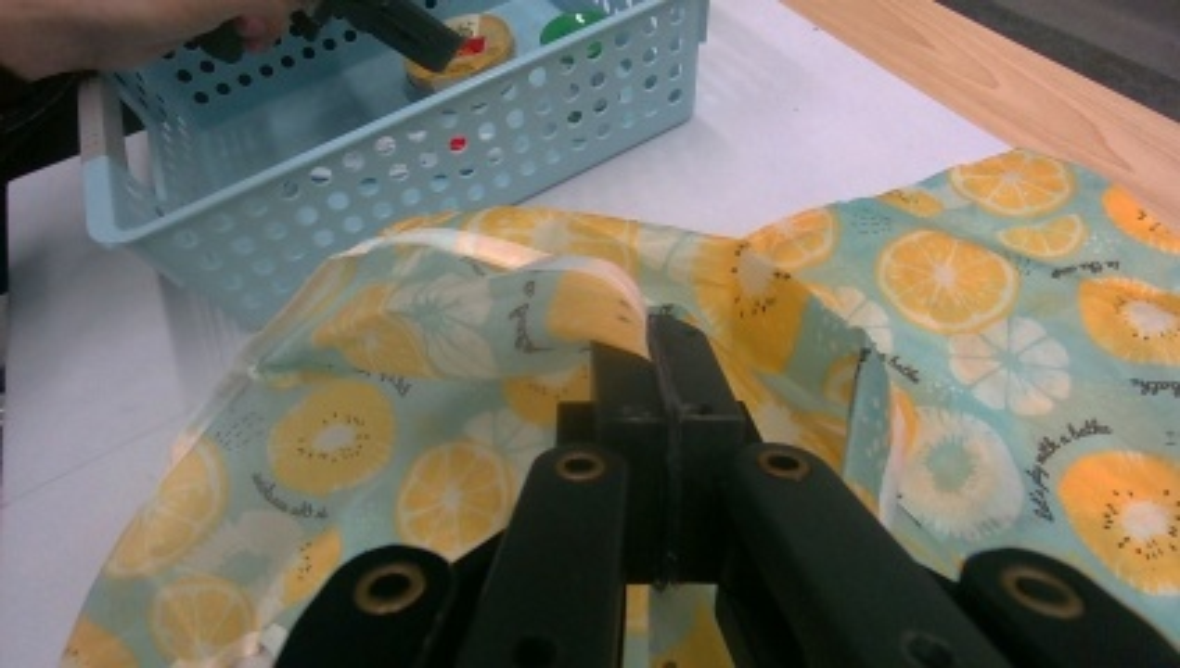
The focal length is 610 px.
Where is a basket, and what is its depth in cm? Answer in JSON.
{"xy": [318, 118], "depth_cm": 38.9}
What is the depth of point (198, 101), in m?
0.39
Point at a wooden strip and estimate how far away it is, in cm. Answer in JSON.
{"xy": [1033, 104], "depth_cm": 34.1}
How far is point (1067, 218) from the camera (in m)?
0.26
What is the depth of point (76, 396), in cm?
29.8
